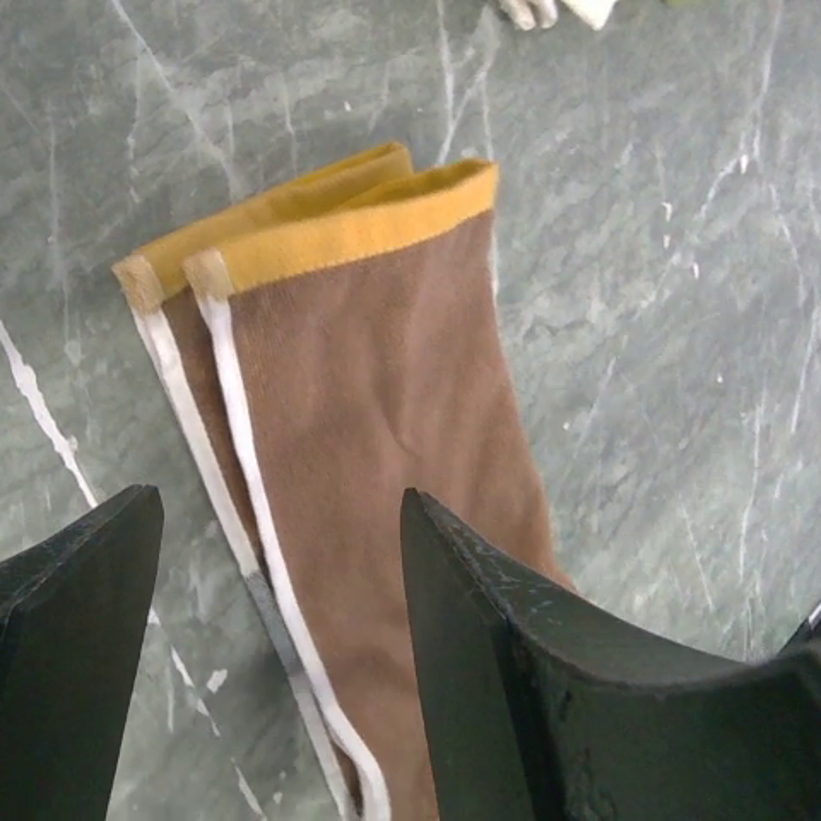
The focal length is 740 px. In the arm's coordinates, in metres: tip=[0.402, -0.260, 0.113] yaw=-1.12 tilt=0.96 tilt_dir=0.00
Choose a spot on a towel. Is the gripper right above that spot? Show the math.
Towel: pixel (327, 358)
Going straight down, the gripper lands at: (118, 451)
Offset right in the image ~ 0.061 m
Offset up in the image ~ 0.032 m
Image right, in the arm's axes = (cos(yaw), sin(yaw)) = (cos(-1.12), sin(-1.12)) = (0.436, -0.900)
Image up, in the arm's axes = (-sin(yaw), cos(yaw)) = (0.900, 0.436)
Move = offset right * image right + offset up * image up = 0.061 * (0.436, -0.900) + 0.032 * (0.900, 0.436) = (0.055, -0.041) m
Target = tip + move = (0.402, -0.260) + (0.055, -0.041) = (0.457, -0.301) m
Distance to move = sqrt(0.055**2 + (-0.041)**2) = 0.069 m
Lined up (within 0.02 m)? 0.069 >= 0.02, so no
